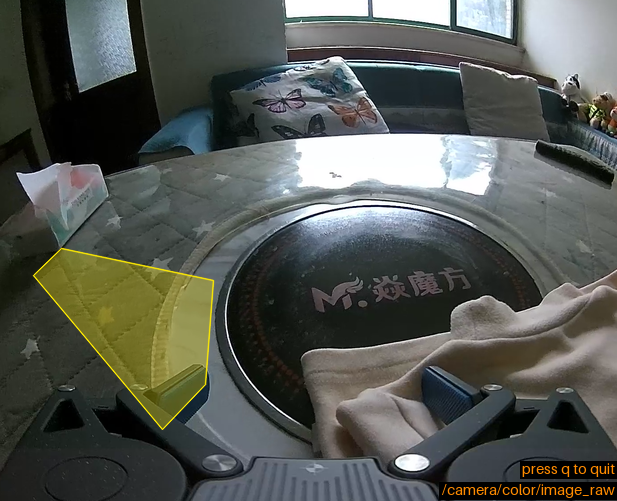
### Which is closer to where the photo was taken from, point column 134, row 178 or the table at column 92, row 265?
the table at column 92, row 265

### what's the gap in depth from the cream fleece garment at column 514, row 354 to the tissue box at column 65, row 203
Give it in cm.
approximately 15.5 centimetres

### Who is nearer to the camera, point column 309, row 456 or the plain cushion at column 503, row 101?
point column 309, row 456

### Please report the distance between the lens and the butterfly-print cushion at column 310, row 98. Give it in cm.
approximately 136.3 centimetres

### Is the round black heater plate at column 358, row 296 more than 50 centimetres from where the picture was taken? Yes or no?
no

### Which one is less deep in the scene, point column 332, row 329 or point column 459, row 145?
point column 332, row 329

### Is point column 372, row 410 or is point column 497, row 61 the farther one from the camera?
point column 497, row 61

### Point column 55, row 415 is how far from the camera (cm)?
approximately 6.5 centimetres

